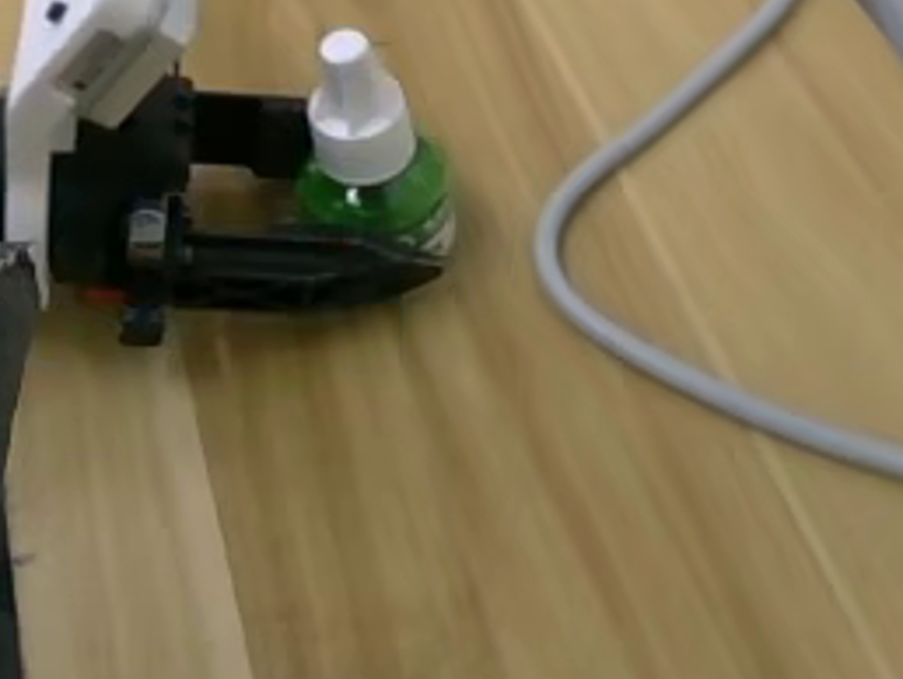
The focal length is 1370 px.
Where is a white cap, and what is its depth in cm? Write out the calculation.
Location: (365, 127)
Opposite edges: (362, 36), (362, 183)
Size in the image = 183 - 36 = 147 px
Actual size ~ 4.2 cm
Distance from the camera = focal length * actual size / size in the image = 1370 * 4.2 / 147 = 39.1 cm
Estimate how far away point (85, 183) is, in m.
0.357
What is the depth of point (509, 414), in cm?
36.8
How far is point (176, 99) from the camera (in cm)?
37.5
